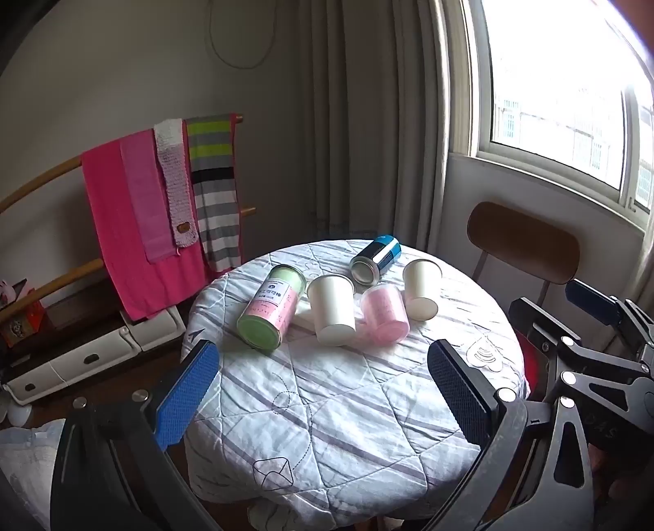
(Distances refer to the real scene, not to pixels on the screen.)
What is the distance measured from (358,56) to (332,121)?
36.1 centimetres

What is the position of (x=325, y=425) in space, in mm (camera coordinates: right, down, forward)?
(5, 169, 234)

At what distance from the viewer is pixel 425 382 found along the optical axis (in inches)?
10.75

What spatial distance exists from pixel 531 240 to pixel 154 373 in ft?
5.59

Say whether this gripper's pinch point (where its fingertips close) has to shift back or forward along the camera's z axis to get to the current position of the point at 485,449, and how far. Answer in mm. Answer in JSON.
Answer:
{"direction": "back", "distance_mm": 89}

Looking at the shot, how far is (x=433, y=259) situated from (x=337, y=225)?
2.828 ft

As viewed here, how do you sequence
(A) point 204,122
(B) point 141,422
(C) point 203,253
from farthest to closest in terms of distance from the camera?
(C) point 203,253 → (A) point 204,122 → (B) point 141,422

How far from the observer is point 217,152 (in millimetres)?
947

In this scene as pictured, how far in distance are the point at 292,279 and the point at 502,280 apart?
827 mm

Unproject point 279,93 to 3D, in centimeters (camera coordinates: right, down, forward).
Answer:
(-24.8, -105.6, 122.9)

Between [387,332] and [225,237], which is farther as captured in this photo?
[225,237]

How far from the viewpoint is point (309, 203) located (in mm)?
1513

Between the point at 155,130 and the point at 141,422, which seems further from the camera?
the point at 155,130

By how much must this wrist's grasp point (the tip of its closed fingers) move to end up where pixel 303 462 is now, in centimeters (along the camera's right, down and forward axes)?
(-1.8, 15.8, 6.5)

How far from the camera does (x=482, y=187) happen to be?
0.76 meters

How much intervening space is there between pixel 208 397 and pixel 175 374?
0.769 ft

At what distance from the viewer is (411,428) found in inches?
8.74

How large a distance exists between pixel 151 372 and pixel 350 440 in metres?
1.25

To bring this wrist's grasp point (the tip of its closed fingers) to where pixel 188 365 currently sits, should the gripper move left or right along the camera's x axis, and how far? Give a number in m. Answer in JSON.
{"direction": "left", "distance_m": 0.051}

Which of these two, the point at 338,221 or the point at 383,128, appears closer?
the point at 383,128

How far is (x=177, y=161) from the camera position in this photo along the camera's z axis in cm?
84.7

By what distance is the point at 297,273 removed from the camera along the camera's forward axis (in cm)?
40.6

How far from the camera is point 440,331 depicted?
1.134 feet

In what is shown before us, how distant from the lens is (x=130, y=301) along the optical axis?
0.88 meters

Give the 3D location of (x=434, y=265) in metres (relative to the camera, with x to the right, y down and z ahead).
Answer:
(0.191, -0.006, 0.394)

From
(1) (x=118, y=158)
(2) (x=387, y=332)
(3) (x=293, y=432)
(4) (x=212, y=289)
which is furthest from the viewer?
(1) (x=118, y=158)

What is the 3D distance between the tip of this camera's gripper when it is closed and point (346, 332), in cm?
20.1
